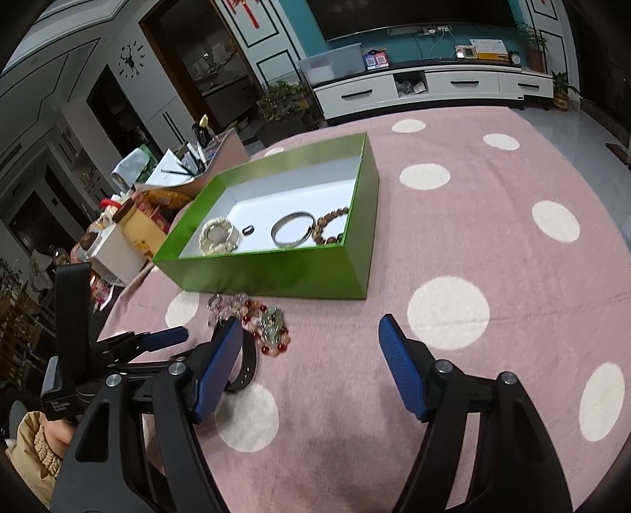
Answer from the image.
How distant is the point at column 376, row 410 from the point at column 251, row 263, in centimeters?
15.9 centimeters

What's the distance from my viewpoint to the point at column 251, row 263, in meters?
0.210 meters

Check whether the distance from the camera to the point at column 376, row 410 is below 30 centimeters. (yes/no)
yes

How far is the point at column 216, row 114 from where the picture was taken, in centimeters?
258.9 centimeters

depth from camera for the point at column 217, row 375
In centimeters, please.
8.3 centimeters

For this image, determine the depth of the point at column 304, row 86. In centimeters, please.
163.6 centimeters

